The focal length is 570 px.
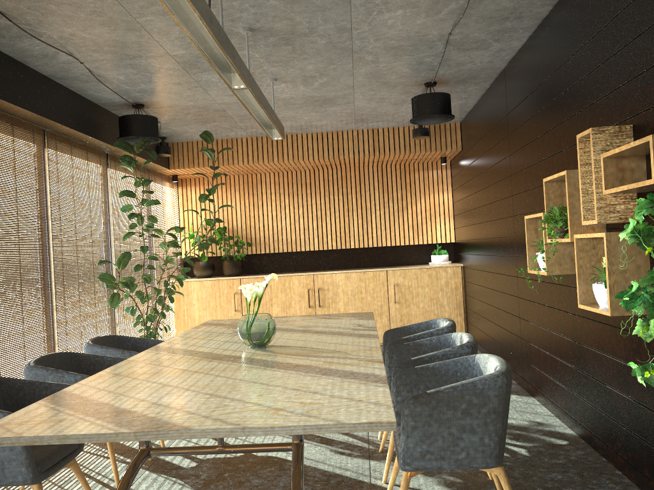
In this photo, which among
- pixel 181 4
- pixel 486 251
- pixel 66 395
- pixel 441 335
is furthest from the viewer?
pixel 486 251

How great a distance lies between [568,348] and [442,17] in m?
2.94

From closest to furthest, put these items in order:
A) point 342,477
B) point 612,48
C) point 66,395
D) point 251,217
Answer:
point 66,395, point 612,48, point 342,477, point 251,217

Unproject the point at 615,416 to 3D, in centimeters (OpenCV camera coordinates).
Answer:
(198, 118, 387)

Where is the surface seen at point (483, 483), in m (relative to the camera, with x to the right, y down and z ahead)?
(1.05, 1.60, 3.80)

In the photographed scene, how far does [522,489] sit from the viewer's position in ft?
12.1

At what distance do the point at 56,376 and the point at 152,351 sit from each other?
68cm

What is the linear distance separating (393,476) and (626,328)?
1762mm

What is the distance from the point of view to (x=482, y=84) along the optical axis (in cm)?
675

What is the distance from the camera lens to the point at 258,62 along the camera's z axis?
5514 mm

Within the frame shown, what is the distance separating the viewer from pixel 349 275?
9.42 m

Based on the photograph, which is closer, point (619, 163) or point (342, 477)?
point (619, 163)

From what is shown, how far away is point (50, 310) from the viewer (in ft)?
19.1

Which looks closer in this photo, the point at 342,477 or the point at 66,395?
the point at 66,395

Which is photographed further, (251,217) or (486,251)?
(251,217)

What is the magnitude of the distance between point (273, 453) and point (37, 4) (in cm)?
382

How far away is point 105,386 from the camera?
3.20 meters

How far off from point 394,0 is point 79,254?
4.46 meters

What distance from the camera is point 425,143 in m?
8.88

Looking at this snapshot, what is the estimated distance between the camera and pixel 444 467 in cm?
300

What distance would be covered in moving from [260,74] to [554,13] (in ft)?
9.35

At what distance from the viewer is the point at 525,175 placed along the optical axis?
18.3 ft

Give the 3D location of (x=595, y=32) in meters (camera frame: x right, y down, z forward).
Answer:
(1.82, -1.44, 3.84)
